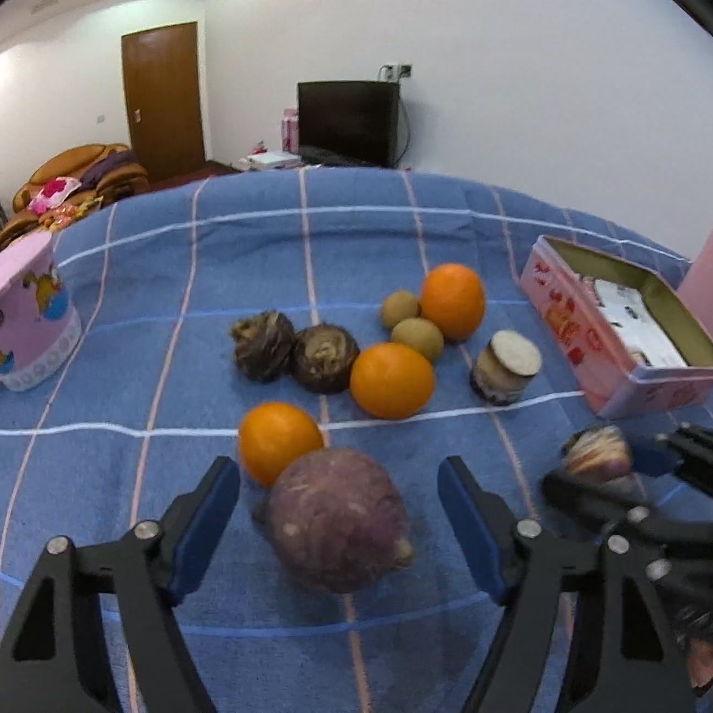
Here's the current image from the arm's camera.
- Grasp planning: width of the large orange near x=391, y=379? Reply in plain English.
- 3.8 cm or so.
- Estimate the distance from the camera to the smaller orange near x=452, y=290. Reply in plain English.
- About 17.7 cm from the camera.
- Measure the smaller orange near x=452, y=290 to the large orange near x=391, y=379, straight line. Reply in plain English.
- It's about 7.0 cm.
